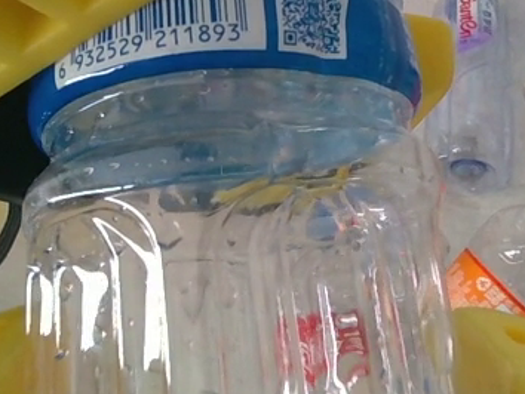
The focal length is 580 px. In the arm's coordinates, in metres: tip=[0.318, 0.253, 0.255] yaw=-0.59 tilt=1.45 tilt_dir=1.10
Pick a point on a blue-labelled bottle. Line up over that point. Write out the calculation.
Blue-labelled bottle: at (242, 249)
Where the gripper would land: (258, 336)
Offset right in the picture ≈ 0.023 m (as if seen from straight overhead; perspective puts the point's pixel left of the landing spot)
Offset up in the picture ≈ -0.011 m (as if seen from straight overhead; perspective puts the point's pixel above the landing spot)
Picture right, in the arm's axes = (cos(yaw), sin(yaw)) = (cos(-0.59), sin(-0.59)) = (0.831, -0.556)
Picture up, in the arm's axes = (-sin(yaw), cos(yaw)) = (0.556, 0.831)
Move = offset right × picture right + offset up × picture up = 0.023 × (0.831, -0.556) + (-0.011) × (0.556, 0.831) = (0.013, -0.022) m
New position = tip + move = (0.318, 0.253) + (0.013, -0.022) = (0.331, 0.231) m
Distance to move = √(0.013² + (-0.022)²) = 0.026 m
Lined up before moving (within 0.02 m)? 0.026 ≥ 0.02, so no
